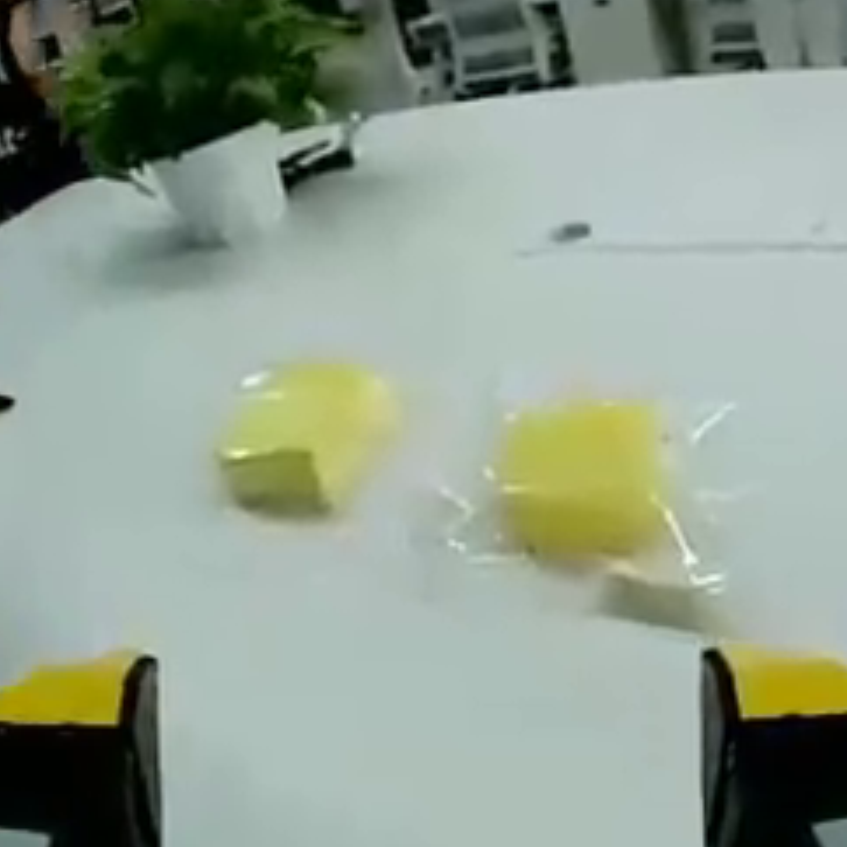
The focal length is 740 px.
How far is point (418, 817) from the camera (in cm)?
22.4
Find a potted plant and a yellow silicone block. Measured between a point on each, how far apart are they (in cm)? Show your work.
Potted plant: at (180, 103), depth ~ 76.4 cm
Yellow silicone block: at (309, 428), depth ~ 39.6 cm
Gap in the image plane ~ 37.6 cm
Depth gap = 76.4 - 39.6 = 36.8 cm
Distance = sqrt(gap in the image plane**2 + depth gap**2) = sqrt(37.6**2 + 36.8**2) = 52.6 cm
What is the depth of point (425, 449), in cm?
42.0
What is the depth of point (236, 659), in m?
0.312
